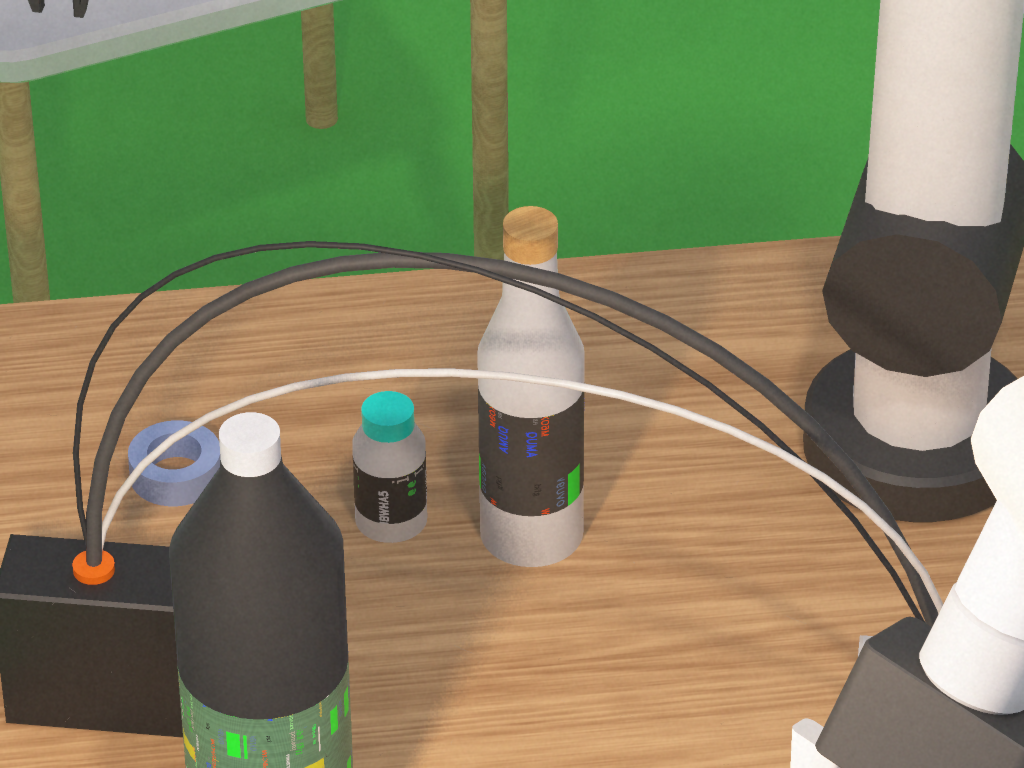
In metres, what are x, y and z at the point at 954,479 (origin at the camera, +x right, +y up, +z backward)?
(0.256, -0.055, -2.565)

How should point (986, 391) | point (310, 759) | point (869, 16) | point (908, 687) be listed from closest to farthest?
point (908, 687) → point (310, 759) → point (986, 391) → point (869, 16)

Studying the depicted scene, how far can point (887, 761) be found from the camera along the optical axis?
1.981 metres

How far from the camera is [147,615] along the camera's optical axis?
2.397 metres

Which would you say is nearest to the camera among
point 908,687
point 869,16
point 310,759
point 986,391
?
point 908,687

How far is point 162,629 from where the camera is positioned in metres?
2.403

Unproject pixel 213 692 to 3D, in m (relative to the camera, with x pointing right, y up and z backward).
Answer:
(-0.151, -0.156, -2.249)

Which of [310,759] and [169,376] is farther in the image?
[169,376]

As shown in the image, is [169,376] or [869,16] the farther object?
[869,16]

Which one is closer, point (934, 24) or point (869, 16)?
point (934, 24)

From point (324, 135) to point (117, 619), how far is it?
1.517 m

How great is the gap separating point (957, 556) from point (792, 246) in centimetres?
29.4

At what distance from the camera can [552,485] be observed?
252.2 centimetres

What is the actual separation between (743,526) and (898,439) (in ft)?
0.339

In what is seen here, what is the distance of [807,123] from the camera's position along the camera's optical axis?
3.887 metres

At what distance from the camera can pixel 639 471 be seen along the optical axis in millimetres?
2622

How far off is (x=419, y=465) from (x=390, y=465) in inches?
0.81

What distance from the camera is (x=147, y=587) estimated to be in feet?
7.889

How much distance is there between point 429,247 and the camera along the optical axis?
12.341 feet

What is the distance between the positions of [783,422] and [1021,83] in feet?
4.391

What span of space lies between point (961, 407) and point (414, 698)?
1.196ft

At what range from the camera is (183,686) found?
2.274 m

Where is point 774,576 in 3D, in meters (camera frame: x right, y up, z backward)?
(0.151, -0.111, -2.554)
